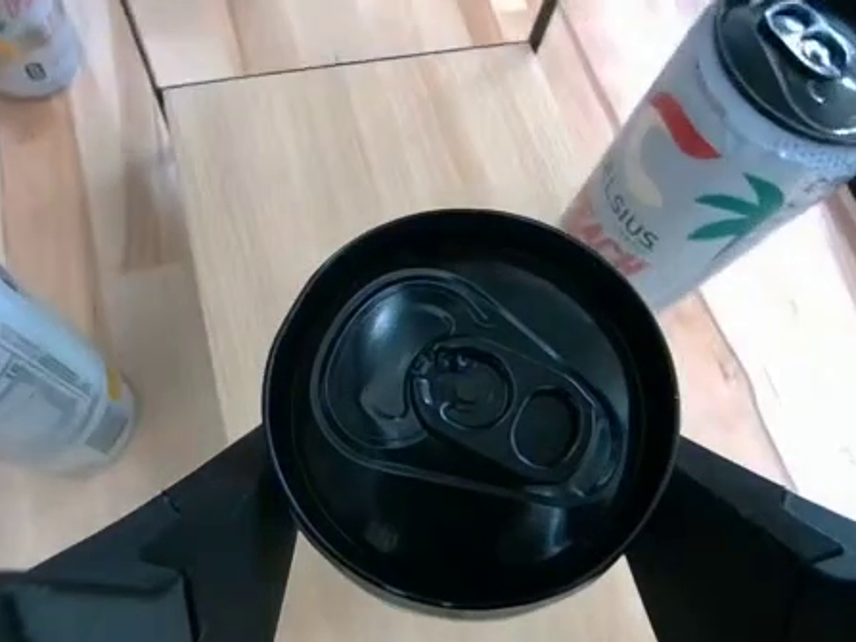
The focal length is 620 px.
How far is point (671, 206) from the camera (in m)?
0.18
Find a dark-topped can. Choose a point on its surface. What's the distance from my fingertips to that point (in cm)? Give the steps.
Where the fingertips would meet: pixel (468, 446), depth ≈ 10.9 cm
Dark-topped can: pixel (788, 89), depth ≈ 14.5 cm
Ahead = object depth - fingertip depth = 14.5 - 10.9 = 3.6 cm
Right of the fingertips ≈ 7.9 cm
Down from the fingertips ≈ -7.7 cm
Distance = sqrt(ahead^2 + right^2 + down^2) = sqrt(3.6^2 + 7.9^2 + (-7.7)^2) = 11.6 cm
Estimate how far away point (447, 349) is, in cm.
7.9
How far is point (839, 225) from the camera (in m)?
0.38
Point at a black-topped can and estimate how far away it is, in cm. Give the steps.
Position in the image: (473, 403)
Edges: (265, 412), (676, 412)
Span in pixels = 676 - 265 = 411 px
Physical span ≈ 5.2 cm
Depth = focal length * physical span / span in pixels = 620 * 5.2 / 411 = 7.8 cm
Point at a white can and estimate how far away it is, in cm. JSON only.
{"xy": [14, 35], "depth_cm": 30.4}
